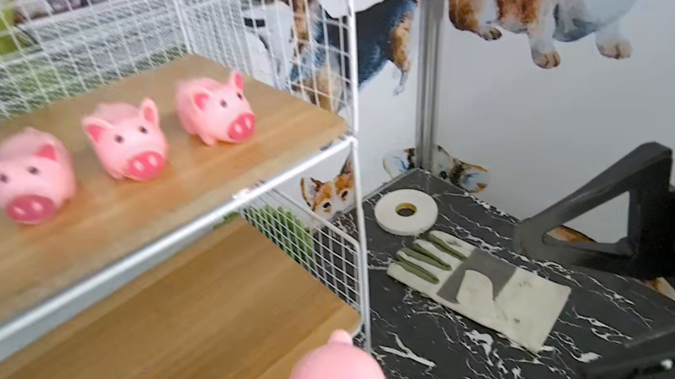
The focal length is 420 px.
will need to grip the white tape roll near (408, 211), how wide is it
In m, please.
~0.121 metres.
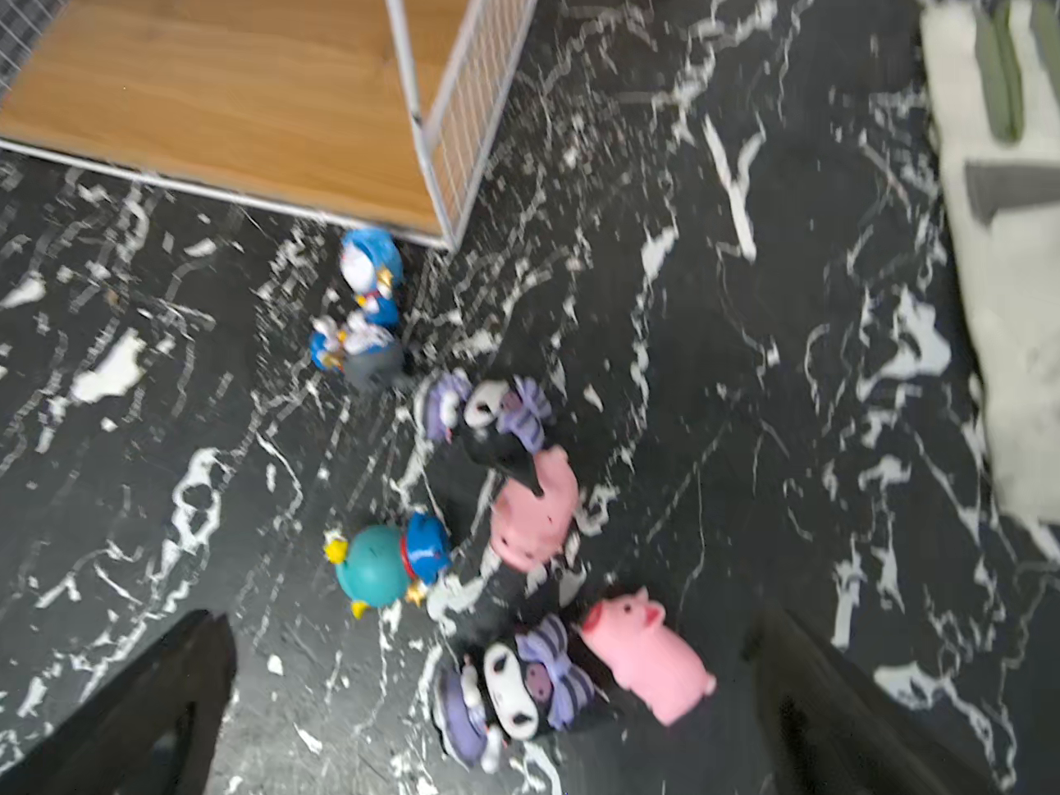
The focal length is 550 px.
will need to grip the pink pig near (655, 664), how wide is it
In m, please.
~0.027 metres.
